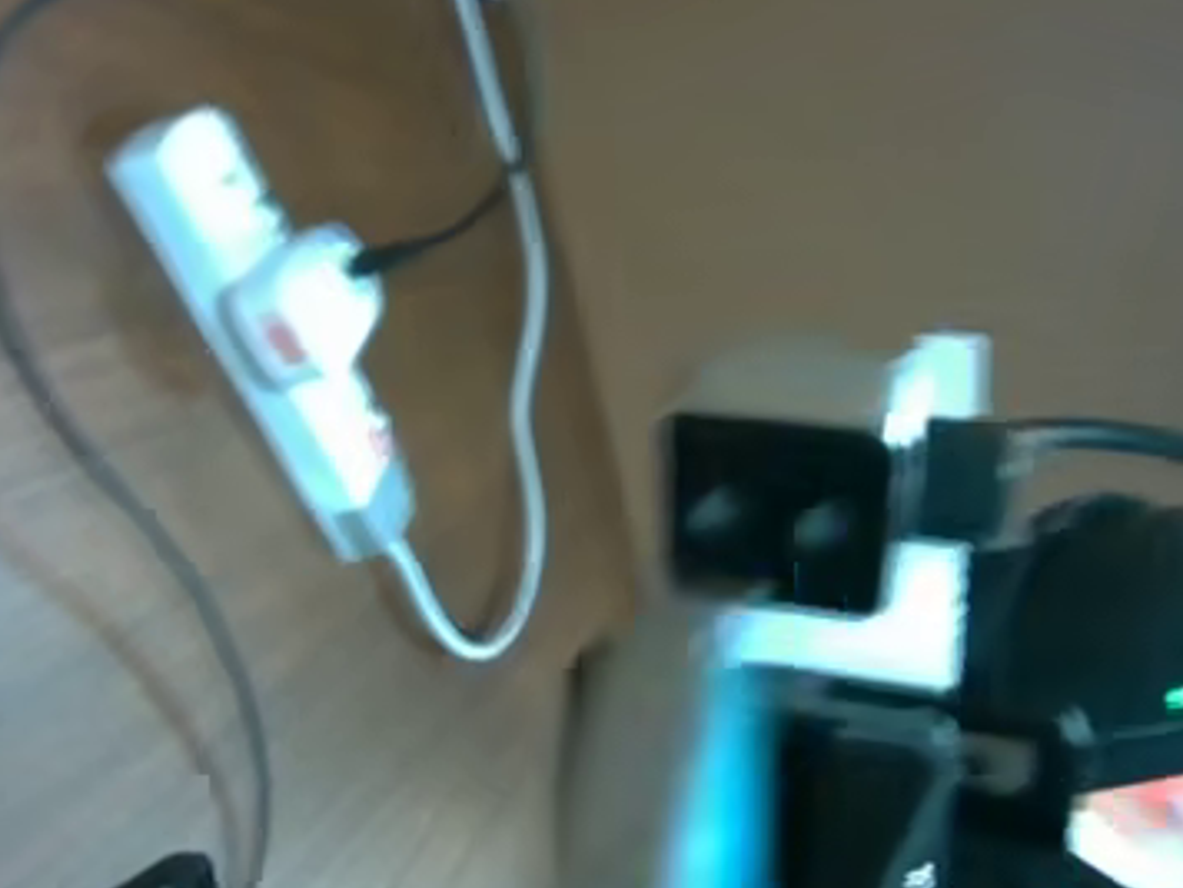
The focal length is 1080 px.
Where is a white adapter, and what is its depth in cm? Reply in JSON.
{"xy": [277, 300], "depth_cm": 40.7}
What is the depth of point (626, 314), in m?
0.93
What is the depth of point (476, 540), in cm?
65.9
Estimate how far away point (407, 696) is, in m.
0.55
